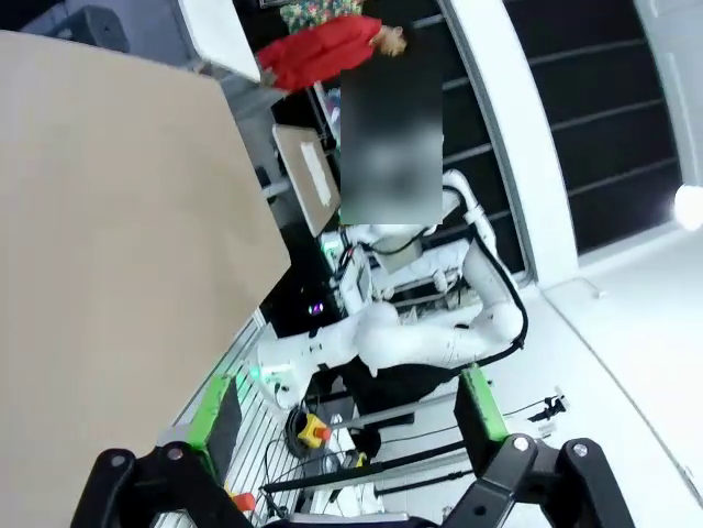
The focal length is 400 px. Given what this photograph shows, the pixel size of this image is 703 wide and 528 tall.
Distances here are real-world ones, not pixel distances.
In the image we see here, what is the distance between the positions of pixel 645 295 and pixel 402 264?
2286 mm

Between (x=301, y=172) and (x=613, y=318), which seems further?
(x=613, y=318)

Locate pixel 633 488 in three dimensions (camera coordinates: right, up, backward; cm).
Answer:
(157.4, -121.9, -157.5)

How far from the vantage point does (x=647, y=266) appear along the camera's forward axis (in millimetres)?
3227

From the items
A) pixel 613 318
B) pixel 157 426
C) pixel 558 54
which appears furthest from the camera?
pixel 558 54

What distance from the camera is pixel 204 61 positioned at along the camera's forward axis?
1023 millimetres

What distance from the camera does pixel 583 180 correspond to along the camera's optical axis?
364.3cm

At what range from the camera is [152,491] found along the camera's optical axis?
0.101 m

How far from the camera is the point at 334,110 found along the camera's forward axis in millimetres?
4001

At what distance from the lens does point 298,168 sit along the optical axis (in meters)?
2.055

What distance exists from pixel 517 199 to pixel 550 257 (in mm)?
738

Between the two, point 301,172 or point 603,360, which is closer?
point 301,172

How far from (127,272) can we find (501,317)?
764mm

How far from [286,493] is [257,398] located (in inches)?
10.32

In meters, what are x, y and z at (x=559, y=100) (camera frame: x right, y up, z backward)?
(2.109, 1.709, -3.396)

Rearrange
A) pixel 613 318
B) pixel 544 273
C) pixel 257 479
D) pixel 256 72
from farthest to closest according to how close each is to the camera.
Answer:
pixel 544 273 → pixel 613 318 → pixel 256 72 → pixel 257 479

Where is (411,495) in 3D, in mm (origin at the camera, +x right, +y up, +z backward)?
(380, -1417, -2217)

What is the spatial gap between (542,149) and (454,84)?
1.108 metres

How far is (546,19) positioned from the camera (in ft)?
10.207

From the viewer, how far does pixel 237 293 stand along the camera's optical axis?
2.653 feet

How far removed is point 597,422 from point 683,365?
804 mm

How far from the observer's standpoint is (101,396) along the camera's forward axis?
38.6 cm
